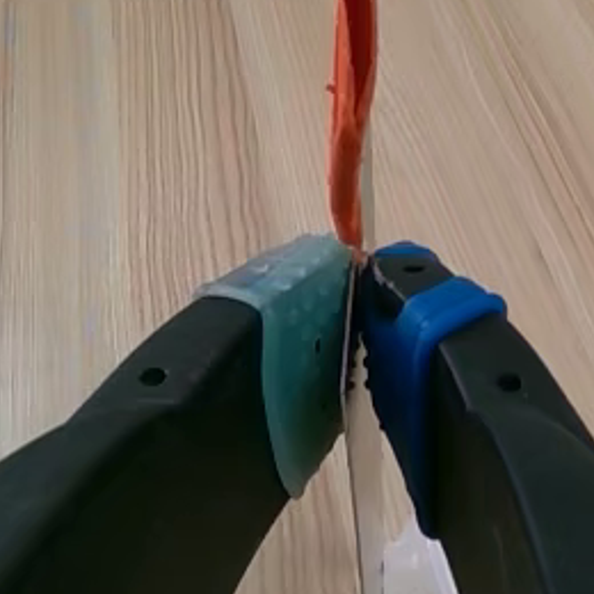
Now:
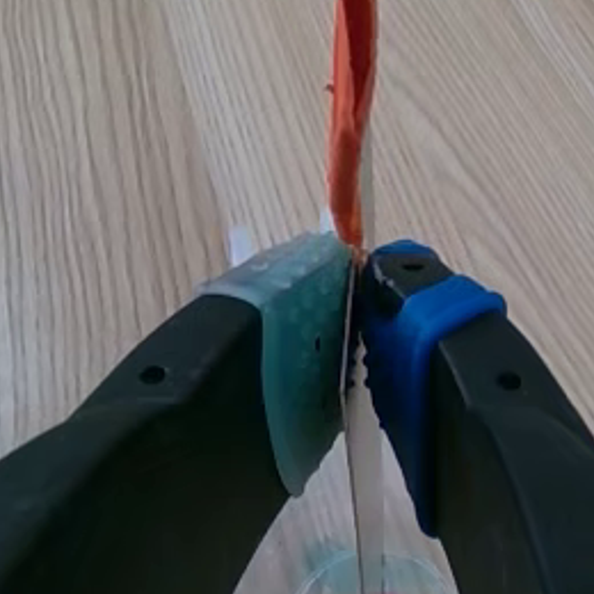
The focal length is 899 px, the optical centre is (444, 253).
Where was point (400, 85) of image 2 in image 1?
hidden
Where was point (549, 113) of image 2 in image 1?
[576, 386]
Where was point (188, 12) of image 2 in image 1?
hidden
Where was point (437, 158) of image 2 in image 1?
hidden
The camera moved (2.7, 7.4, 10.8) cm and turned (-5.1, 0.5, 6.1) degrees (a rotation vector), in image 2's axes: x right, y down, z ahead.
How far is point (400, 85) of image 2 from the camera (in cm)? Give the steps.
Same point in image 1: hidden, so can't triangulate
Depth by eye ≈ 35.7 cm
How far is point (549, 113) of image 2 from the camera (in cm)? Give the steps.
Same point in image 1: (576, 386)
Lens distortion: small
With the camera's turn undone = (576, 386) rotated by (5.1, -0.5, -6.1) degrees = (576, 291)
Parallax in y = 291 - 113 = 178 px
Pixels from centre = 291 - 253 = 38 px
Depth = (focal length · move down - pixels from centre · move ahead) / parallax = (899 · 7.4 - 38 · 10.8) / 178 = (6652.6 - 410.4) / 178 = 6242.2 / 178 = 35.1 cm
